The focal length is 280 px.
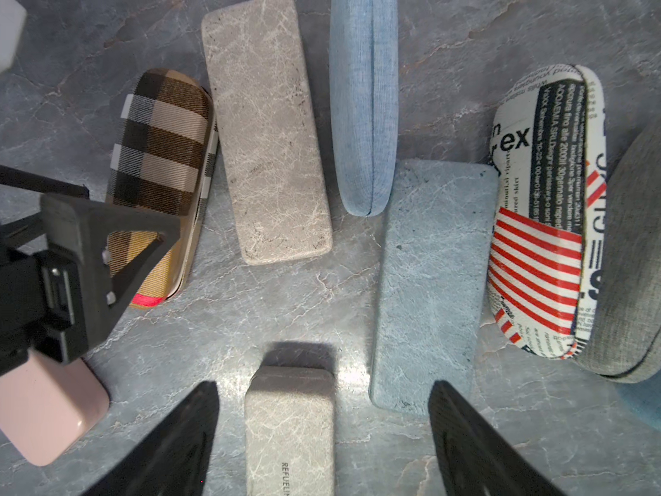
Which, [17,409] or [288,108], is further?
[17,409]

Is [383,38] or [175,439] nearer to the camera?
[175,439]

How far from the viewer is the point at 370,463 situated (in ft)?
0.788

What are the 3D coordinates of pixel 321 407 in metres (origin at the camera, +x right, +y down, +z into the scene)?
(-0.007, 0.105, 0.199)

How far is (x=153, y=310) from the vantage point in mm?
239

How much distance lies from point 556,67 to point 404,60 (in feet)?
0.307

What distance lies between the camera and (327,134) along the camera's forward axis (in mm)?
216

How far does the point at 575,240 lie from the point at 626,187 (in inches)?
2.60

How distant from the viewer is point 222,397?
24.2 centimetres

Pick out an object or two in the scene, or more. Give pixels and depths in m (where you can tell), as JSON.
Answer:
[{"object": "light blue fabric case", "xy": [363, 102], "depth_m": 0.155}, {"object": "blue-grey case", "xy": [433, 280], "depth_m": 0.187}, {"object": "newspaper-print case", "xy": [544, 214], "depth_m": 0.162}, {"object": "glasses case", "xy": [162, 146]}]

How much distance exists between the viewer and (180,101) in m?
0.184

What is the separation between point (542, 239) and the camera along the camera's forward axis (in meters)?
0.165

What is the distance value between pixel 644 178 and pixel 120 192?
0.333m

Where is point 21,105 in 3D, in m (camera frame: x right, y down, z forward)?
(-0.271, -0.116, 0.229)

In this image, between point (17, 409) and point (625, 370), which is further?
point (17, 409)

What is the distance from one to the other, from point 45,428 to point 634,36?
0.522m

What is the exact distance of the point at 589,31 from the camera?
19.7cm

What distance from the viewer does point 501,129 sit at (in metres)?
0.186
